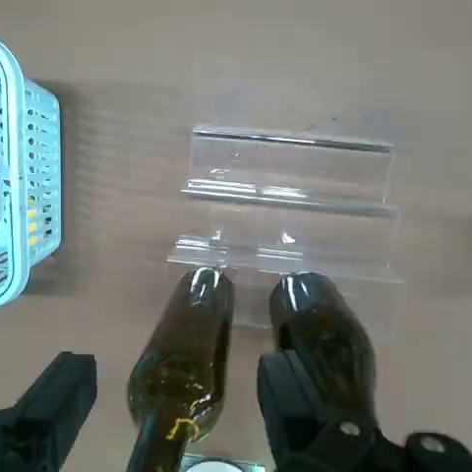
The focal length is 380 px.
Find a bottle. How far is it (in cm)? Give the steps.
Location: (177, 376)
Opposite edges: (135, 366), (225, 375)
Span in pixels = sqrt((225 - 135)**2 + (375 - 366)**2) = 90 px
True span ~ 6.7 cm
Distance = focal length * true span / span in pixels = 380 * 6.7 / 90 = 28.3 cm
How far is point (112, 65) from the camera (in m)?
0.569
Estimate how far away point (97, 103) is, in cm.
58.2
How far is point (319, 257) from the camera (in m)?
0.599
